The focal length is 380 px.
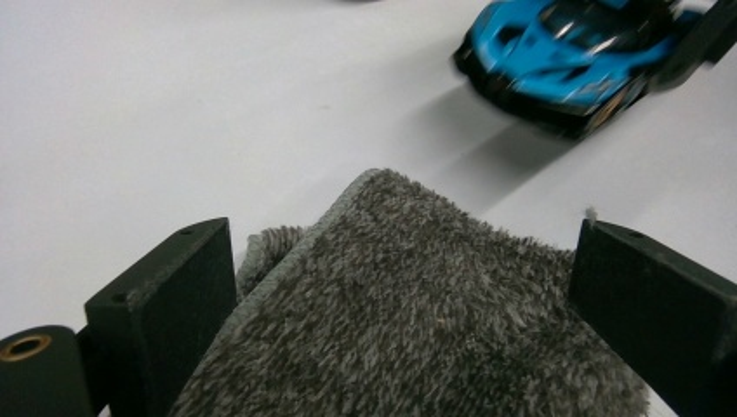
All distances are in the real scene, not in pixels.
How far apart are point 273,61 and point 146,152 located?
97 mm

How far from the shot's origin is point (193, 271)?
0.076 meters

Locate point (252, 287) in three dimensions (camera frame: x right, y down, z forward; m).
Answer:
(-0.043, 0.030, 0.142)

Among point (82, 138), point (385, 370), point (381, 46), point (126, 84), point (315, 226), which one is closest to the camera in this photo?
point (385, 370)

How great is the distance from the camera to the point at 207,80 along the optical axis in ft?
0.743

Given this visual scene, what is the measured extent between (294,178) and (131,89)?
0.397 ft

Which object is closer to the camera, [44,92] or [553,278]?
[553,278]

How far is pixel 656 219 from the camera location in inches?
7.04

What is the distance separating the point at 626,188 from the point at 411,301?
0.135 m

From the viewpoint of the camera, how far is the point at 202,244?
0.079 m

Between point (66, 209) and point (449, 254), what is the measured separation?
0.560ft

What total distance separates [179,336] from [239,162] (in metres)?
0.131

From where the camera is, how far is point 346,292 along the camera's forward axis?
0.450 ft

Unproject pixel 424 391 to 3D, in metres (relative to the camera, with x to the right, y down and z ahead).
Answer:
(0.019, 0.059, 0.121)

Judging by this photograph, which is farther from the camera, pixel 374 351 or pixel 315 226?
pixel 315 226

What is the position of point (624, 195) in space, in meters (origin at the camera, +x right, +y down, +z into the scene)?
(0.129, -0.006, 0.187)

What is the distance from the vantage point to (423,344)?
0.129 m

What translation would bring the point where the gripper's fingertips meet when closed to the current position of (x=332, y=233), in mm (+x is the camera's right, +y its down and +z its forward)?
(-24, 3, 36)

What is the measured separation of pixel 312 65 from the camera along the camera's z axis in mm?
239

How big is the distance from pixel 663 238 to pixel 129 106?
0.928 ft

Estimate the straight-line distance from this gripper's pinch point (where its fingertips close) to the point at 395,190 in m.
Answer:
0.045

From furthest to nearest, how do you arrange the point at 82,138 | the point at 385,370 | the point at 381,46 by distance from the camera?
the point at 381,46, the point at 82,138, the point at 385,370

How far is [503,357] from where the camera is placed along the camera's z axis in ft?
0.408

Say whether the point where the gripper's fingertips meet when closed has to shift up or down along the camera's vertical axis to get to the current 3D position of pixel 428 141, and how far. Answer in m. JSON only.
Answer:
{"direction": "up", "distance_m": 0.042}

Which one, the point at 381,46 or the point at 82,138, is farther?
the point at 381,46

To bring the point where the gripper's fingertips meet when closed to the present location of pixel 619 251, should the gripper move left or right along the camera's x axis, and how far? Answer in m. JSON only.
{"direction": "right", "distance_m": 0.044}

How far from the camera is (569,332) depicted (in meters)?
0.126
